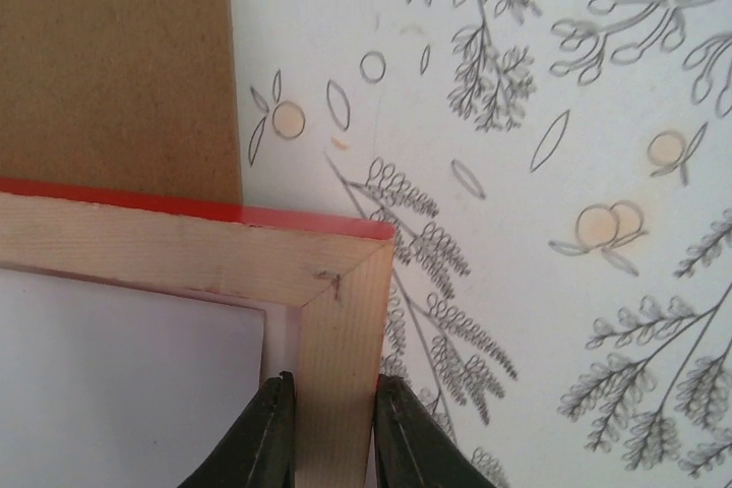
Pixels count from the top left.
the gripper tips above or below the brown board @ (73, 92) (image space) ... Below.
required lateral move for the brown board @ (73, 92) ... Left.
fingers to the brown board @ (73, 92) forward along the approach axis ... 4.5 centimetres.
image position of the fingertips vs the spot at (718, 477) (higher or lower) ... Higher.
